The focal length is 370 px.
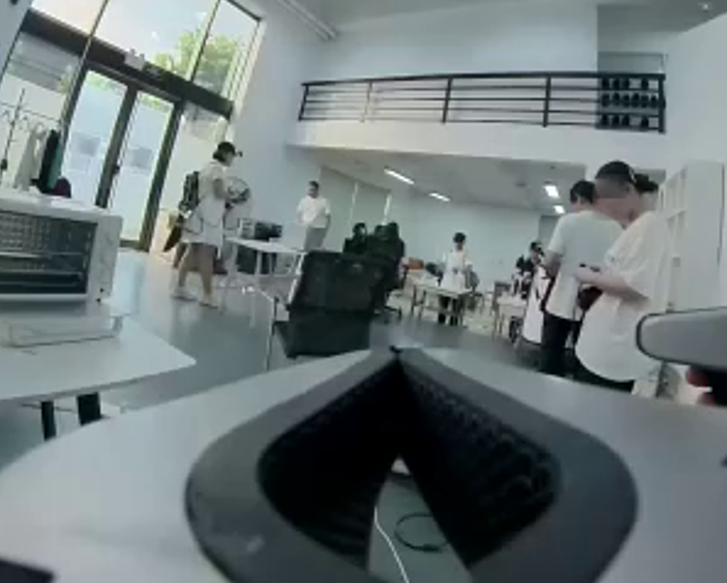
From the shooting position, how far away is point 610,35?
3.61 m

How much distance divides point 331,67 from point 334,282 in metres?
5.47

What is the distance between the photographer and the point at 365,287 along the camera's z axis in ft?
6.87

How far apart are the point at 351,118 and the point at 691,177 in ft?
16.29

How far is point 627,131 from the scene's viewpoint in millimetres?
3698

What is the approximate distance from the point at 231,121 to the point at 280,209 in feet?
5.89

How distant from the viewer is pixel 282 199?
21.327 ft

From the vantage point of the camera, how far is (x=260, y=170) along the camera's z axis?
5.94 m

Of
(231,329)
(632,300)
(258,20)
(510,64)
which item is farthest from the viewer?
(258,20)

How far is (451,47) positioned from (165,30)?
440.6cm

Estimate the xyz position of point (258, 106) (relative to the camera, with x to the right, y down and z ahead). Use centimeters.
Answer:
(-181.1, -295.8, 549.0)

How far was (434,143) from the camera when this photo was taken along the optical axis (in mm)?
4965

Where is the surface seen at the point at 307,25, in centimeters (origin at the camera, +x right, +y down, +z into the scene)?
(-112.0, -470.1, 549.1)

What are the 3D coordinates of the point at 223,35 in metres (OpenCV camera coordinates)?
(-2.388, -3.973, 4.841)

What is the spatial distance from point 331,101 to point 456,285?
12.283 feet

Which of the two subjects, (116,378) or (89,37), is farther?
(89,37)

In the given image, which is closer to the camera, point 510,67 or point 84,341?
point 84,341

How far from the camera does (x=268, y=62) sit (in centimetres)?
531.6

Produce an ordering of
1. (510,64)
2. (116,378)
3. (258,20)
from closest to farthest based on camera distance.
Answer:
(116,378)
(510,64)
(258,20)

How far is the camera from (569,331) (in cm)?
231.8

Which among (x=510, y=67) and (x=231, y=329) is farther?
(x=510, y=67)

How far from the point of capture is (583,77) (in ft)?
12.60

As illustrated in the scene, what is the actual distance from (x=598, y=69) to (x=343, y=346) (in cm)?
482.7
